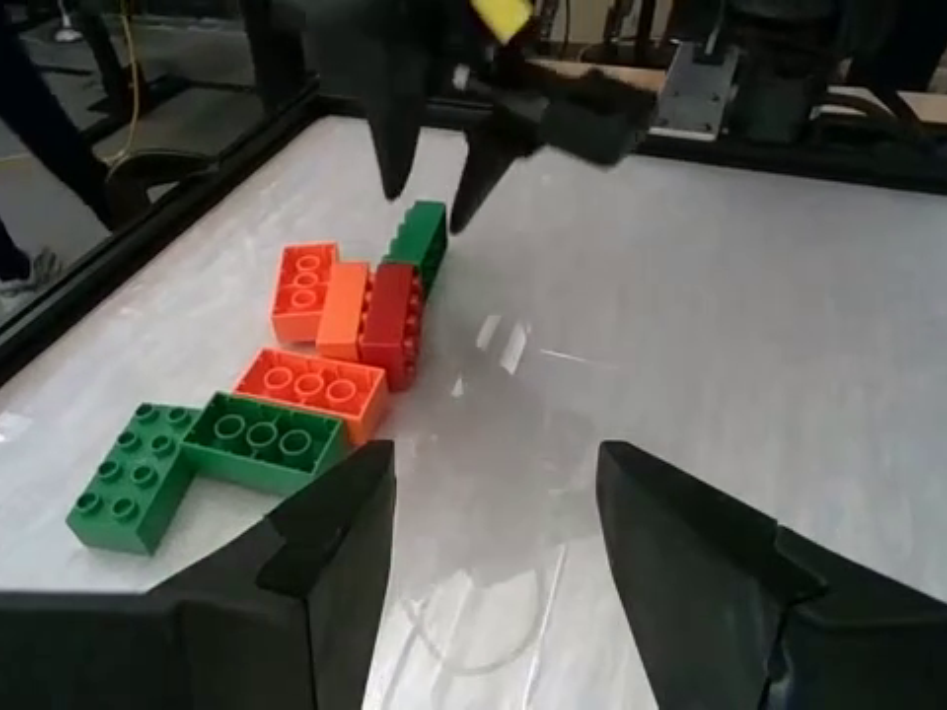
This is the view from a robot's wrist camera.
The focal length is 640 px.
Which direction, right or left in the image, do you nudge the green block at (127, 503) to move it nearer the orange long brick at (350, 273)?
Right.

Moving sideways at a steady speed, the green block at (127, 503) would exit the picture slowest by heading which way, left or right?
Right.

